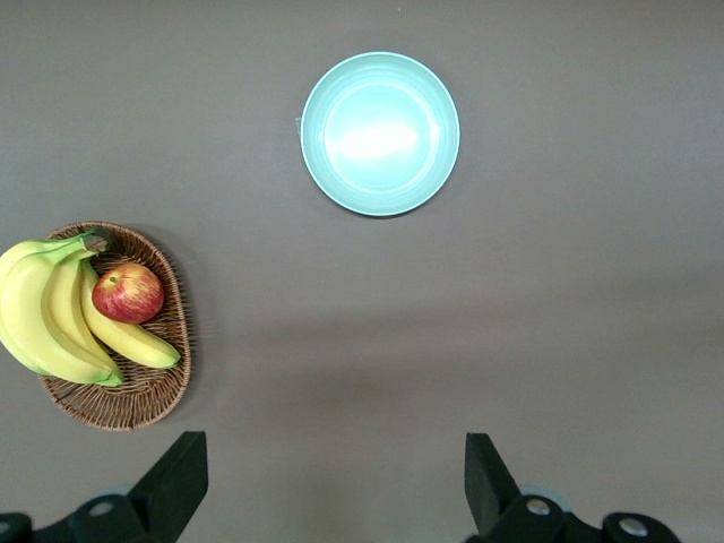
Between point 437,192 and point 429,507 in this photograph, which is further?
point 429,507

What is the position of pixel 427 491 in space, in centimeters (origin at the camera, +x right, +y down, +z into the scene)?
(8.9, 31.0, 62.8)

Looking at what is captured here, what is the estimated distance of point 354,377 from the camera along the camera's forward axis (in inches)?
23.81

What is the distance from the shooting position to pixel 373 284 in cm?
58.9

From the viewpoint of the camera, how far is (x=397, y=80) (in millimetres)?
545

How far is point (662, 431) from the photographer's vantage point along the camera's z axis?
620mm

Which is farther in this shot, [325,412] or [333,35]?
[325,412]

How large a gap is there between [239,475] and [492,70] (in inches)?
25.55

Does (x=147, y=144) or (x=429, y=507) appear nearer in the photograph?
(x=147, y=144)

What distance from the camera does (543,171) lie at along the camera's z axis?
0.573 metres

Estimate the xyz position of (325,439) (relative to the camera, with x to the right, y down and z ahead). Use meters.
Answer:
(-0.057, 0.230, 0.616)

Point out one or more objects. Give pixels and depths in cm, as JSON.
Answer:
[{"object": "brown woven wicker basket", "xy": [158, 396], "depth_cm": 58.8}]

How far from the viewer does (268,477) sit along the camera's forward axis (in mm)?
624

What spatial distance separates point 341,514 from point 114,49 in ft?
2.279

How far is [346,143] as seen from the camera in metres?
0.556

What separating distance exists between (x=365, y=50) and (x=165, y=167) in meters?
0.298

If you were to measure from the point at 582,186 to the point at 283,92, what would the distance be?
40.8 centimetres

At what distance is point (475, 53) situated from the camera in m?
0.553
